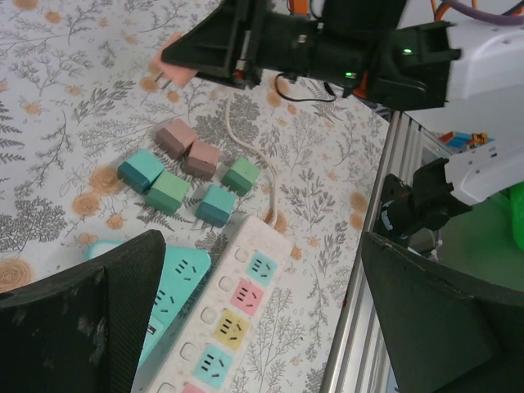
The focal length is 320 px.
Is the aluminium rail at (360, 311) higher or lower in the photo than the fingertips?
Lower.
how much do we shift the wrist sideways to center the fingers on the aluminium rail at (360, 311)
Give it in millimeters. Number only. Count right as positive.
+152
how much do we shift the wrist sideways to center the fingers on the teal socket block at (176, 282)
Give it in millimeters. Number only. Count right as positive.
-95
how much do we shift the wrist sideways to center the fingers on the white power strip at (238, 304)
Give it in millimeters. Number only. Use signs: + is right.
-26
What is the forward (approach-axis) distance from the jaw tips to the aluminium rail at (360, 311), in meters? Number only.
0.100
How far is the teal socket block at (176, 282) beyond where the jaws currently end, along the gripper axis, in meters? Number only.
0.075
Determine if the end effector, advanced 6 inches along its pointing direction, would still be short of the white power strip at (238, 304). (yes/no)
No.
